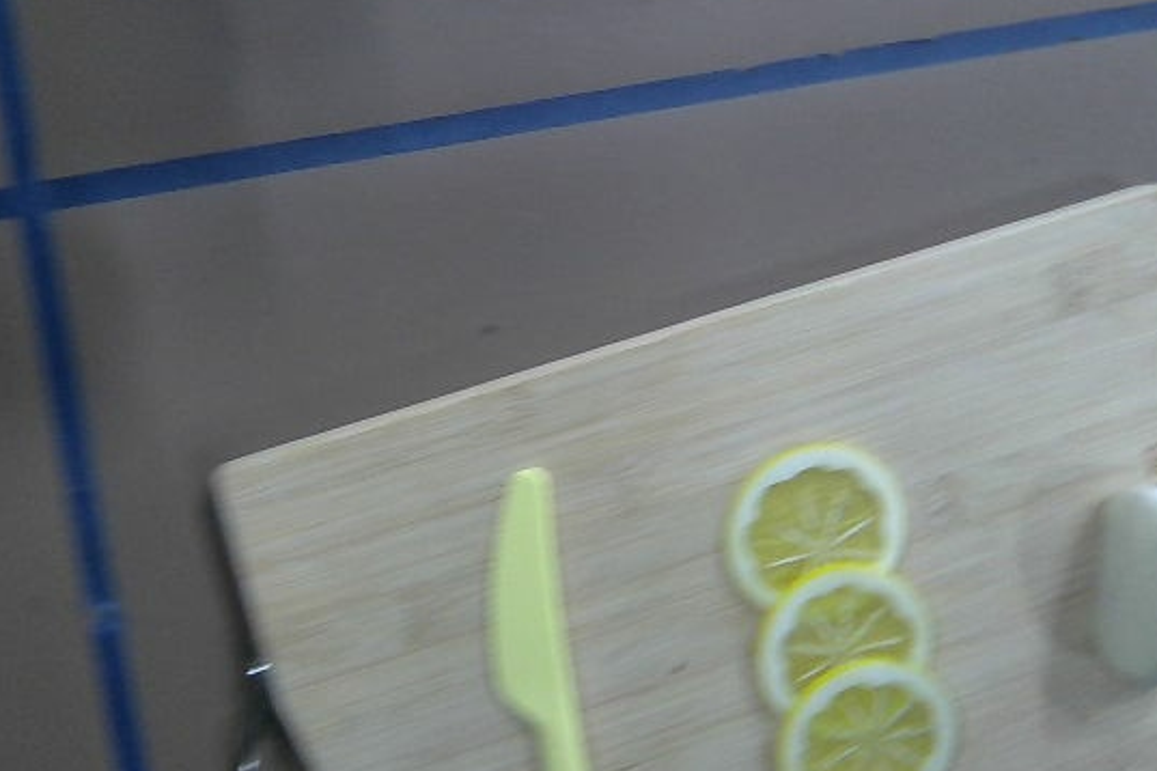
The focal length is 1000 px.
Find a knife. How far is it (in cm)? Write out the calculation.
Pixel: (531, 660)
Opposite edges: (492, 678), (572, 665)
Size in the image = sqrt((572 - 492)^2 + (678 - 665)^2) = 81 px
Physical size ≈ 2.6 cm
Distance from the camera = focal length * physical size / size in the image = 1000 * 2.6 / 81 = 32.1 cm
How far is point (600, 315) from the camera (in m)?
0.335
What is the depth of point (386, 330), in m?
0.328
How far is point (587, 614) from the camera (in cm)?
32.4
